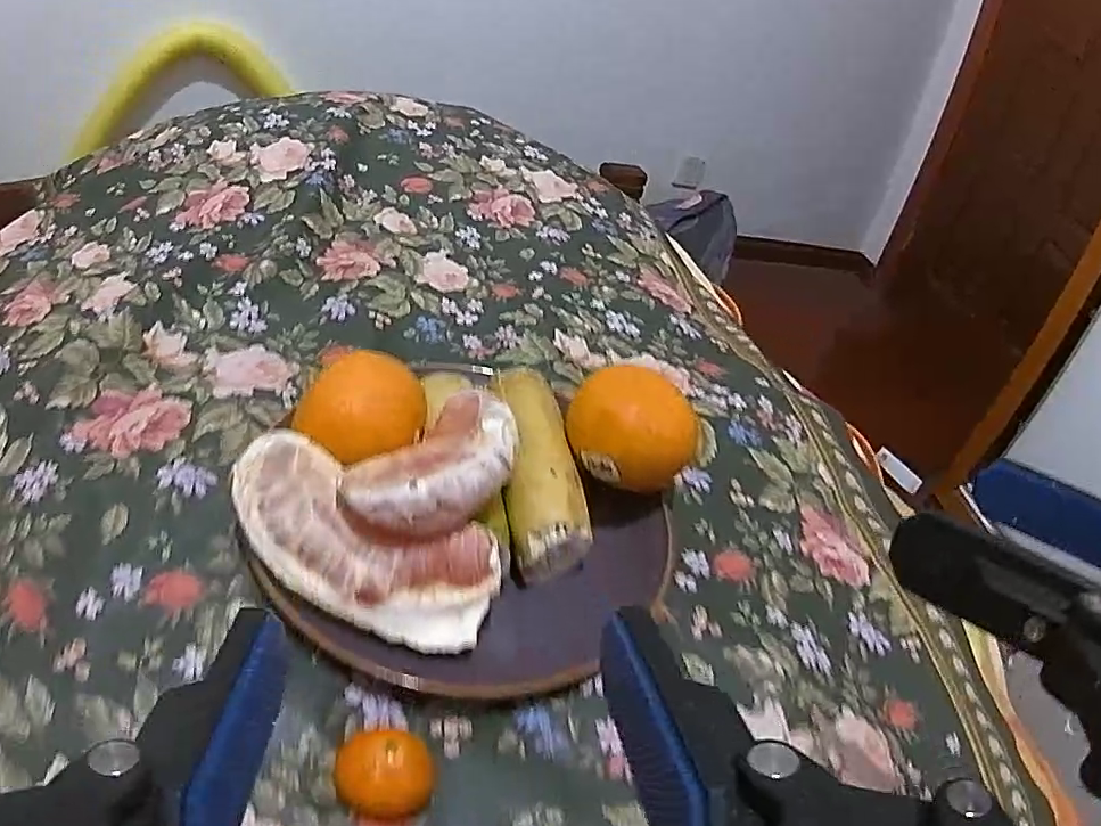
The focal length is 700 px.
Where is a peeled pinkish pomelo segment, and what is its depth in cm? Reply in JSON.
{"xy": [417, 593], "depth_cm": 25.9}
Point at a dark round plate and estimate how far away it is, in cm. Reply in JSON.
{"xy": [543, 634], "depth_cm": 27.8}
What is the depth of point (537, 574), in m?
0.295
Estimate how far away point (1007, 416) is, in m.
1.055
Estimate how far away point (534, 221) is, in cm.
58.4
